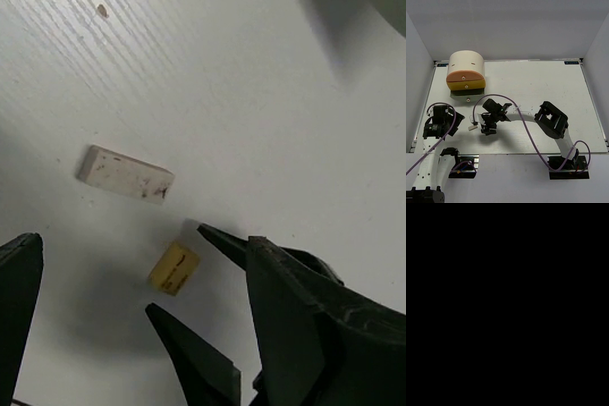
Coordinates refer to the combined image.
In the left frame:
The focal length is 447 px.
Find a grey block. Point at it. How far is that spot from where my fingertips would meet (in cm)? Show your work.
Where the fingertips would meet: pixel (142, 244), depth ~ 14.9 cm
Grey block: pixel (127, 171), depth ~ 25.0 cm
Forward = object depth - fingertip depth = 25.0 - 14.9 = 10.1 cm
Right of the fingertips ~ -1.2 cm
Down from the fingertips ~ -3.0 cm
Distance = sqrt(forward**2 + right**2 + down**2) = sqrt(10.1**2 + (-1.2)**2 + (-3.0)**2) = 10.6 cm
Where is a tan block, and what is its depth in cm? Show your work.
Location: (175, 267)
Edges: (159, 290), (188, 248)
Apparent size = sqrt((188 - 159)**2 + (290 - 248)**2) = 51 px
True size ~ 3.5 cm
Distance from the camera = focal length * true size / apparent size = 447 * 3.5 / 51 = 30.7 cm
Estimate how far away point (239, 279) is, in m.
0.356
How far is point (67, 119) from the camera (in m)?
0.232
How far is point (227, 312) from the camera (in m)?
0.366
